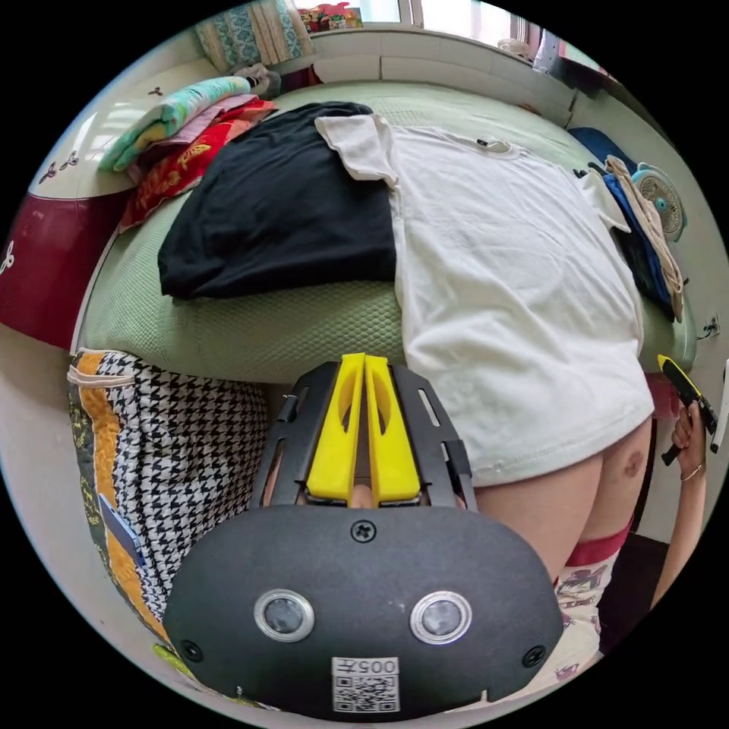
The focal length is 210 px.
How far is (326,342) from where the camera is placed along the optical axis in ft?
0.77

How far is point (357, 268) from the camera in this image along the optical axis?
20.7 centimetres

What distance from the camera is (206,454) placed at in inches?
14.50

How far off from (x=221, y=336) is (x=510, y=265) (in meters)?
0.38

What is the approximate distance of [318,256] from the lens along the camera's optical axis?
19.8 cm

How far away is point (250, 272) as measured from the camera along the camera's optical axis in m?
0.19

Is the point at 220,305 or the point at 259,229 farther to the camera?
the point at 220,305

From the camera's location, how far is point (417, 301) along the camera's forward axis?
22.1cm

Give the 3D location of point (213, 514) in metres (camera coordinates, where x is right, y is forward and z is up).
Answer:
(-0.343, 0.332, -0.321)

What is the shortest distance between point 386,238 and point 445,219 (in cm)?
9.9

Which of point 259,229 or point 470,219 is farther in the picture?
point 470,219

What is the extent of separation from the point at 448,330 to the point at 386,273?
0.09m

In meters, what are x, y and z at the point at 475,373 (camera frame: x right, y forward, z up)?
(0.109, 0.199, -0.003)

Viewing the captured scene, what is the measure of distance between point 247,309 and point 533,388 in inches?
13.12

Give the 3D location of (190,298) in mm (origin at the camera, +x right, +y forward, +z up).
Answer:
(-201, 184, 81)

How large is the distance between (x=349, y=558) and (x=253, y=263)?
0.26 m

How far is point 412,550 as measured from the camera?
0.140 ft

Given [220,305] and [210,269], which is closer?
[210,269]

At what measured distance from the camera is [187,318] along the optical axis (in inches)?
8.88

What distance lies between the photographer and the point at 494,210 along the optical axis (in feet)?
0.74

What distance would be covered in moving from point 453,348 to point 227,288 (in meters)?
0.25
